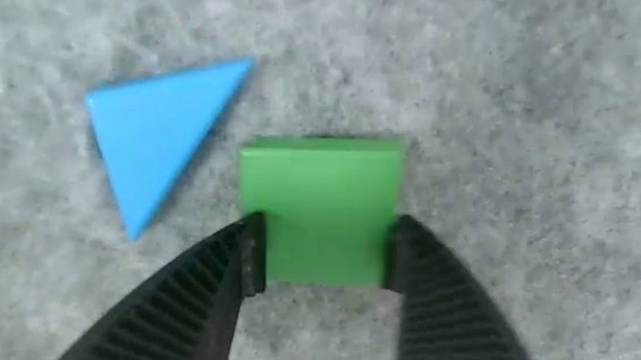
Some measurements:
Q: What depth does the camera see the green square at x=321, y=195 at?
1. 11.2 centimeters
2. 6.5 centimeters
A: 1
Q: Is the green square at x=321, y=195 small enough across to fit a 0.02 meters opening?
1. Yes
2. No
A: 2
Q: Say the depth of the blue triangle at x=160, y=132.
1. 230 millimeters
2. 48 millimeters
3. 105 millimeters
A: 3
